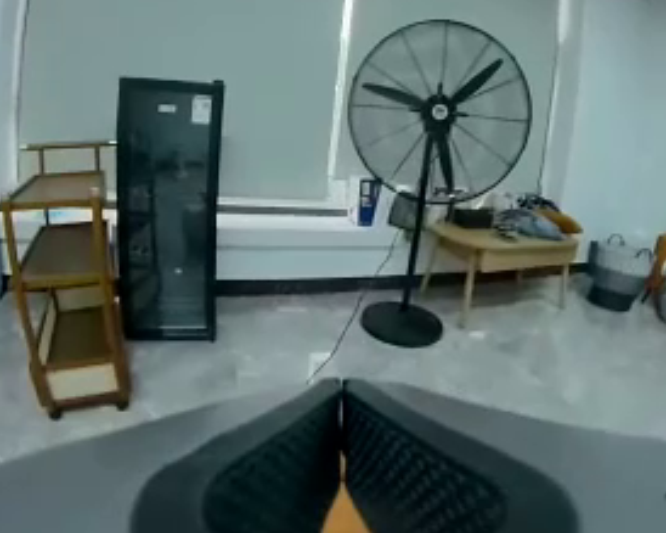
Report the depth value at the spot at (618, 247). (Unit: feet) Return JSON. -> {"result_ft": 6.9}
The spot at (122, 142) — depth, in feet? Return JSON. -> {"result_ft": 3.8}
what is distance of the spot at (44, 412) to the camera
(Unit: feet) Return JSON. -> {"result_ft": 3.3}
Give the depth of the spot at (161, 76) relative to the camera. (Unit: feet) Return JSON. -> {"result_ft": 5.3}
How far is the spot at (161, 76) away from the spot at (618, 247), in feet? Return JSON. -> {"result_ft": 9.8}
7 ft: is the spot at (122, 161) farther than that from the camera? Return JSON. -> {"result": false}
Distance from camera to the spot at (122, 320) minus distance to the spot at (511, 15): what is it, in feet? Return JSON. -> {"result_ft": -2.0}
